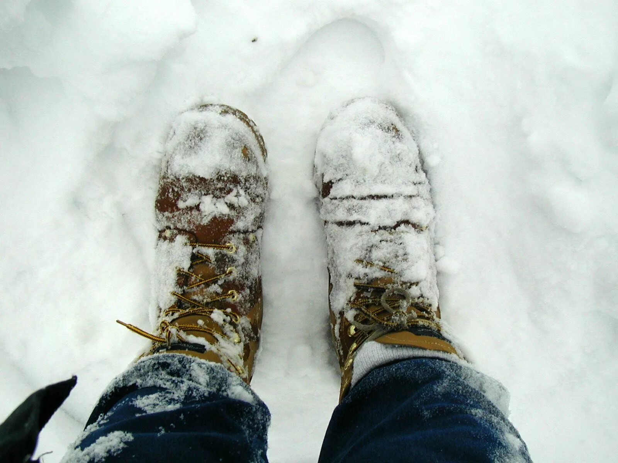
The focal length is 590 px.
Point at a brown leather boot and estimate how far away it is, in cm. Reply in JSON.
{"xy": [377, 234], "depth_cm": 58.3}
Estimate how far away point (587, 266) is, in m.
0.555
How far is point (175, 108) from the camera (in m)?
0.582
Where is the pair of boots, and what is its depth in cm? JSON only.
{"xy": [349, 214], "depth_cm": 58.3}
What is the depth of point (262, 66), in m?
0.577
